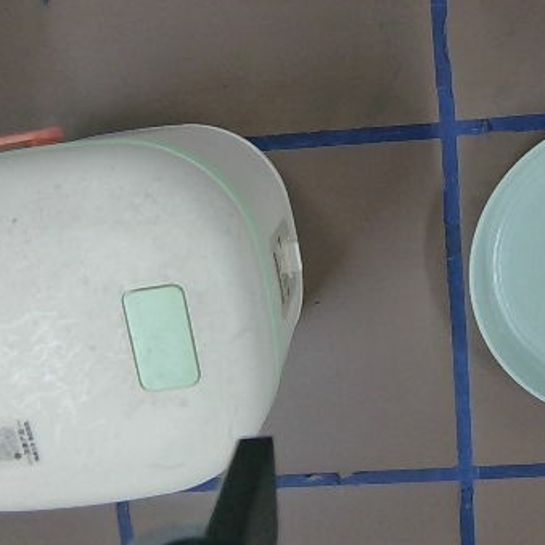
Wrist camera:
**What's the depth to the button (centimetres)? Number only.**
31.0

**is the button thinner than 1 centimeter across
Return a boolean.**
false

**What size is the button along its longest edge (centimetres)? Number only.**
4.4

